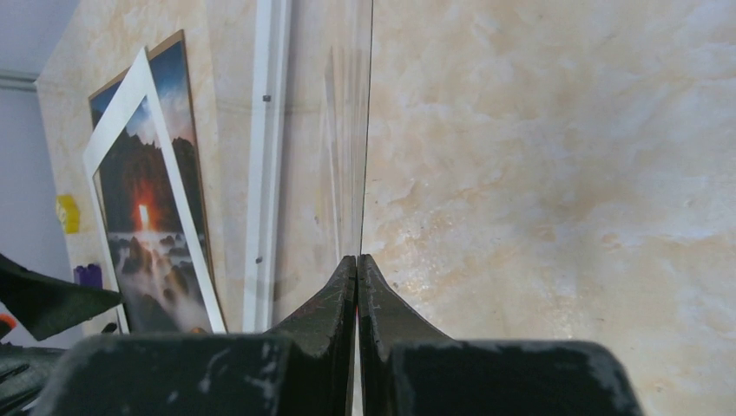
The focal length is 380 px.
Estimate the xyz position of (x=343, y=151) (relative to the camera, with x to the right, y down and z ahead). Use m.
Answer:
(-0.018, -0.044, 0.277)

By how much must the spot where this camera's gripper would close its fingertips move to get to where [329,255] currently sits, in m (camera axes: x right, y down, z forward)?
(-0.027, 0.015, 0.146)

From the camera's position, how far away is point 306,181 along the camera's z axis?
0.30 m

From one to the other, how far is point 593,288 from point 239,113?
308 mm

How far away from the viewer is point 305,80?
0.29 m

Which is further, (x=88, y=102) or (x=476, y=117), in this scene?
(x=88, y=102)

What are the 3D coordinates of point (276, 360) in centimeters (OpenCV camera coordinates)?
(-0.8, 1.3, 3.3)

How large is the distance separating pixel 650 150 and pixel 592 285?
0.07 meters

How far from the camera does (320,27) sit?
27.4 centimetres

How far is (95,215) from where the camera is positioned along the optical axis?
0.61 meters

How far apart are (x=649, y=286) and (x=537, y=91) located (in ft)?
0.35

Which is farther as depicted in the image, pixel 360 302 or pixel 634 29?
pixel 634 29

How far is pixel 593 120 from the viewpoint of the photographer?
0.579 feet

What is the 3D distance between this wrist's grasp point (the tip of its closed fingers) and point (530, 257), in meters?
0.10

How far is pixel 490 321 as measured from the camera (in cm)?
21.8

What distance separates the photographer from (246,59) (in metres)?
0.33

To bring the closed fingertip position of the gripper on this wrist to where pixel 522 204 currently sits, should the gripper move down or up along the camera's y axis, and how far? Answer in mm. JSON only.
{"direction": "up", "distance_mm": 24}

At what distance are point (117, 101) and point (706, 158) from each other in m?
0.61

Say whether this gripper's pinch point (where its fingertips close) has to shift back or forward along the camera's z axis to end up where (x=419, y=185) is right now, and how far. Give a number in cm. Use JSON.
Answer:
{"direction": "forward", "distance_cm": 8.9}

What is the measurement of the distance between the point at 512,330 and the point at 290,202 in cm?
19.5

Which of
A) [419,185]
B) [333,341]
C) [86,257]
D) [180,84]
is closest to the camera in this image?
[333,341]

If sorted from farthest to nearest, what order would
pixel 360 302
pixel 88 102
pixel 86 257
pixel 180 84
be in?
pixel 86 257 > pixel 88 102 > pixel 180 84 > pixel 360 302

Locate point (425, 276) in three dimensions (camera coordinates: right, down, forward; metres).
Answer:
(0.037, 0.042, 0.242)

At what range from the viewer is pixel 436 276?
9.36 inches

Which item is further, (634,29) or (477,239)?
(477,239)

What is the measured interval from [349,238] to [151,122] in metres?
0.33

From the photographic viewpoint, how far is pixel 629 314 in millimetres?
176
